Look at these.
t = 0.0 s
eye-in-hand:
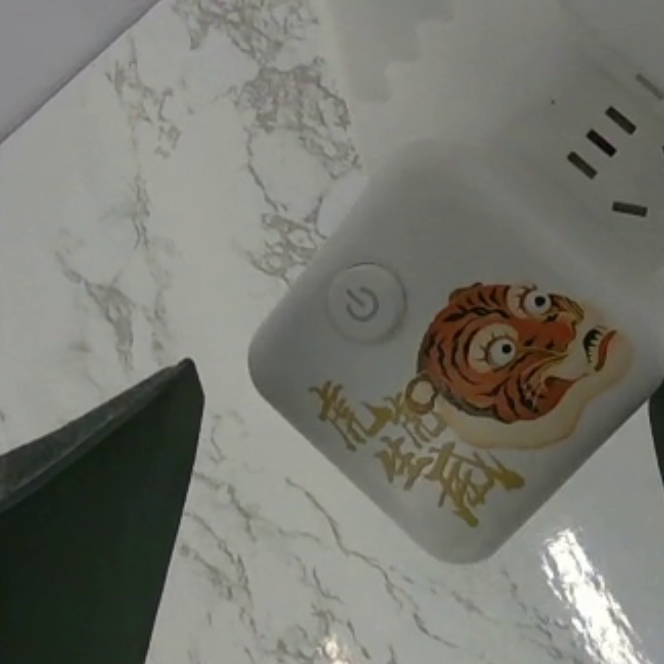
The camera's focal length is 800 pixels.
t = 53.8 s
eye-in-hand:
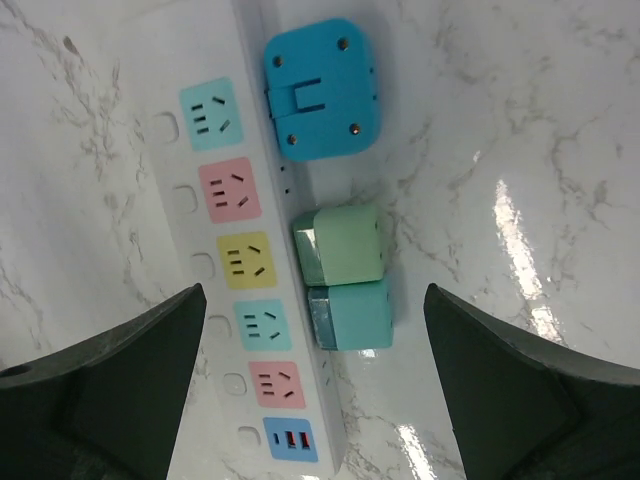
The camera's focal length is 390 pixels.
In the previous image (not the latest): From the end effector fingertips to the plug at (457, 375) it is 26 mm.
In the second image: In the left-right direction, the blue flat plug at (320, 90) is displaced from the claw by 4 mm to the right.
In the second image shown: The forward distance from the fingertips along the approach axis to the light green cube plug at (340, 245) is 56 mm.
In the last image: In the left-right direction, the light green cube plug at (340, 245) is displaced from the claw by 14 mm to the right.
